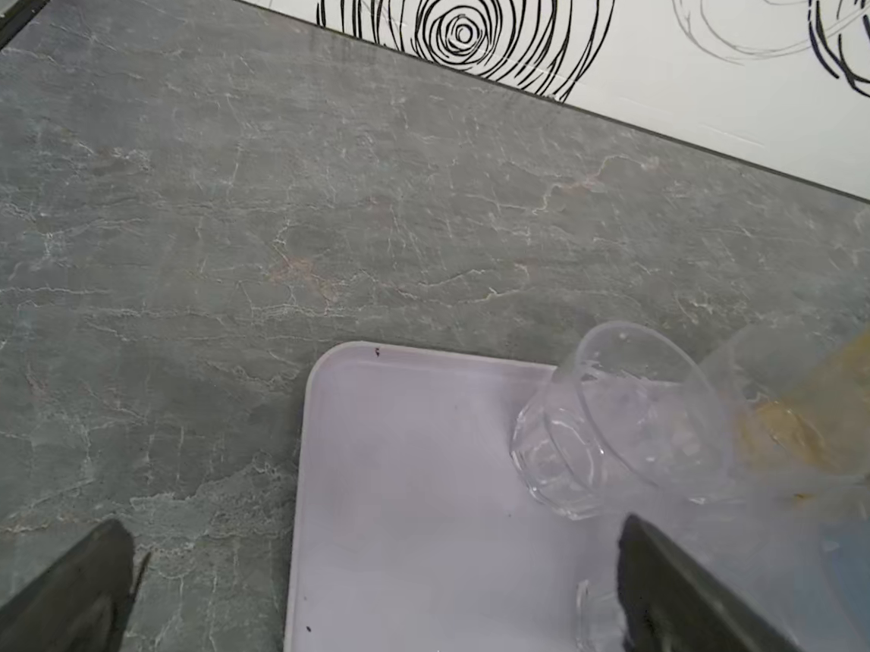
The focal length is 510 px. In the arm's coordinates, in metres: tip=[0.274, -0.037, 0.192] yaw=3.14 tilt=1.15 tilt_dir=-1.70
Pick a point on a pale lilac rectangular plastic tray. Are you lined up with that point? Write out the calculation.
Pale lilac rectangular plastic tray: pixel (439, 568)
Where the gripper would land if lowered vertically: (263, 631)
Offset right in the image ~ 0.087 m
Offset up in the image ~ 0.026 m
Image right, in the arm's axes = (cos(yaw), sin(yaw)) = (cos(3.14), sin(3.14)) = (-1.000, 0.002)
Image up, in the arm's axes = (-sin(yaw), cos(yaw)) = (-0.002, -1.000)
Move = offset right * image right + offset up * image up = 0.087 * (-1.000, 0.002) + 0.026 * (-0.002, -1.000) = (-0.087, -0.026) m
New position = tip + move = (0.274, -0.037) + (-0.087, -0.026) = (0.187, -0.063) m
Distance to move = sqrt((-0.087)**2 + (-0.026)**2) = 0.091 m
Lined up (within 0.02 m)? 0.091 >= 0.02, so no
